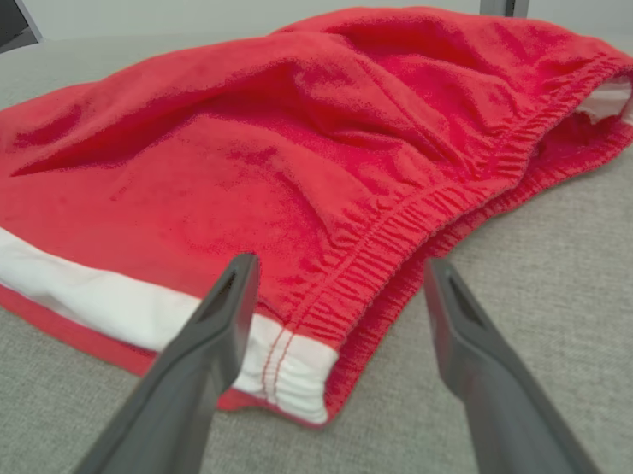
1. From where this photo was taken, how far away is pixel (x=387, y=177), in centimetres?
The depth is 16.1 centimetres.
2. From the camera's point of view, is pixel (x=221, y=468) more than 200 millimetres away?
No.
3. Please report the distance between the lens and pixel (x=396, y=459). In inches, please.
The camera is 4.6 inches from pixel (x=396, y=459).
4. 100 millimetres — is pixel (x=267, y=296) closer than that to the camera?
No.
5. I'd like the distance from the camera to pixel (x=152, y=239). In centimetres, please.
I'd estimate 17.8 centimetres.
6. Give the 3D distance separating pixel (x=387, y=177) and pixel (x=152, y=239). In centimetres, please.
Somewhere around 10.0 centimetres.
